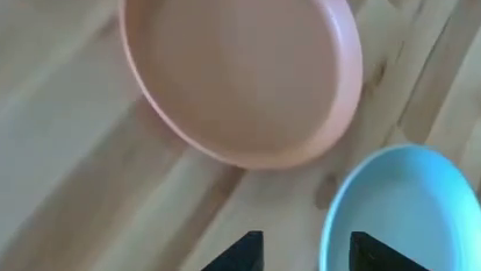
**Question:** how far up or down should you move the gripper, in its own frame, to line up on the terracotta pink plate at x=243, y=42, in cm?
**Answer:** 5.9 cm up

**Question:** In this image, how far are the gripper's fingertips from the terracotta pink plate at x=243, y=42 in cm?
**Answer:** roughly 21.8 cm

